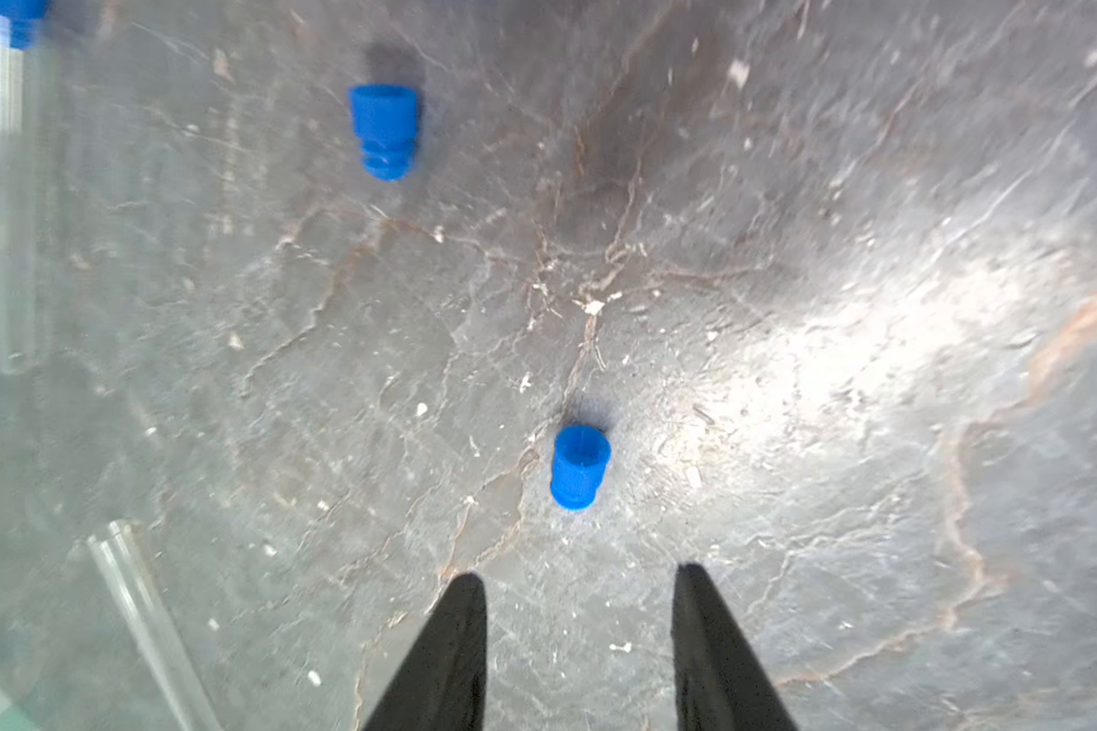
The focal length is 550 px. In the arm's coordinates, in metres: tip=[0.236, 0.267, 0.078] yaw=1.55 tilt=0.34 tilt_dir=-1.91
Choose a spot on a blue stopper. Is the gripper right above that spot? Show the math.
Blue stopper: pixel (579, 465)
Spot straight below the gripper: (656, 409)
Error right in the picture: about -0.019 m
Error up in the picture: about -0.014 m
Picture right, in the arm's axes = (cos(yaw), sin(yaw)) = (cos(1.55), sin(1.55)) = (0.021, 1.000)
Picture up, in the arm's axes = (-sin(yaw), cos(yaw)) = (-1.000, 0.021)
Move = error right * picture right + error up * picture up = -0.019 * (0.021, 1.000) + (-0.014) * (-1.000, 0.021) = (0.014, -0.019) m
Target = tip + move = (0.236, 0.267) + (0.014, -0.019) = (0.250, 0.248) m
Length of the move = sqrt(0.014^2 + (-0.019)^2) = 0.024 m
Lined up (within 0.02 m)? 0.024 >= 0.02, so no
